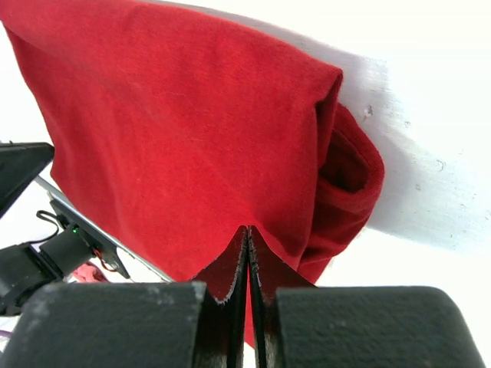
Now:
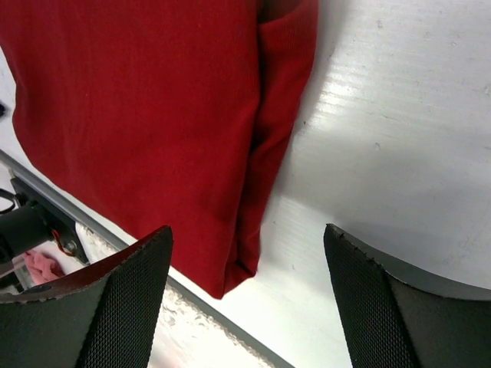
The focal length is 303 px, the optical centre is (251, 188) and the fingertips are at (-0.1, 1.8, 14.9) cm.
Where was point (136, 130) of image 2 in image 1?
[190, 216]
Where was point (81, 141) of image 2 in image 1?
[133, 211]
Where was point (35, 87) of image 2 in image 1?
[81, 152]
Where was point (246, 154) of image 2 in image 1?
[298, 261]
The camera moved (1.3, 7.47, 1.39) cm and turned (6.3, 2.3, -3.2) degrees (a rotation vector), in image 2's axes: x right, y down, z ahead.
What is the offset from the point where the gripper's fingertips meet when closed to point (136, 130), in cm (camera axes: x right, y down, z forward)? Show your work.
Match in image 1: (190, 216)
Lens distortion: small
Corrected for the turn = (190, 216) rotated by (-6.3, -2.3, 3.2) degrees = (174, 247)
Parallax in y = 247 − 130 = 117 px
Pixels from centre = 247 − 188 = 59 px
Depth = (focal length × move down − pixels from centre × move ahead) ÷ parallax = (303 × 7.47 − 59 × 1.39) ÷ 117 = (2263.41 − 82.01) ÷ 117 = 2181.4 ÷ 117 = 18.6 cm
Right of the camera = (x − centre x) × depth ÷ focal length = (136 − 251) × 18.6 ÷ 303 = -7.1 cm
Down from the camera = (y − centre y) × depth ÷ focal length = (130 − 188) × 18.6 ÷ 303 = -3.6 cm
From the fingertips = (right, down, depth) − fingertips = (-7.1, -3.6, 18.6) − (-0.1, 1.8, 14.9) = (-7.0, -5.4, 3.7) cm
Would the fingertips close on that exact spot? no
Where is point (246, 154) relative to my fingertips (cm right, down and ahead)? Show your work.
Match in image 1: (298, 261)
Lens distortion: small
Corrected for the turn = (298, 261) rotated by (-6.3, -2.3, 3.2) degrees = (282, 299)
Parallax in y = 299 − 154 = 145 px
Pixels from centre = 299 − 188 = 111 px
Depth = (focal length × move down − pixels from centre × move ahead) ÷ parallax = (303 × 7.47 − 111 × 1.39) ÷ 145 = (2263.41 − 154.29) ÷ 145 = 2109.12 ÷ 145 = 14.5 cm
Right of the camera = (x − centre x) × depth ÷ focal length = (246 − 251) × 14.5 ÷ 303 = -0.2 cm
Down from the camera = (y − centre y) × depth ÷ focal length = (154 − 188) × 14.5 ÷ 303 = -1.6 cm
From the fingertips = (right, down, depth) − fingertips = (-0.2, -1.6, 14.5) − (-0.1, 1.8, 14.9) = (-0.1, -3.4, -0.4) cm
Would the fingertips close on that exact spot? no
